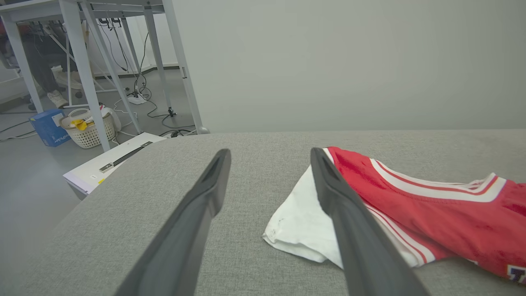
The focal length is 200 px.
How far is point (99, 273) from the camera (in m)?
0.183
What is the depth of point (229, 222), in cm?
22.0
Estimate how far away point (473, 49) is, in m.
0.488
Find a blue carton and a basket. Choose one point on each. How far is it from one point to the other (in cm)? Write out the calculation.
Blue carton: at (54, 135), depth ≈ 103.6 cm
Basket: at (84, 137), depth ≈ 98.0 cm
Offset in the image plane ≈ 23.7 cm
Depth offset = 103.6 - 98.0 = 5.6 cm
Total distance = √(offset in the image plane² + depth offset²) = √(23.7² + 5.6²) = 24.4 cm
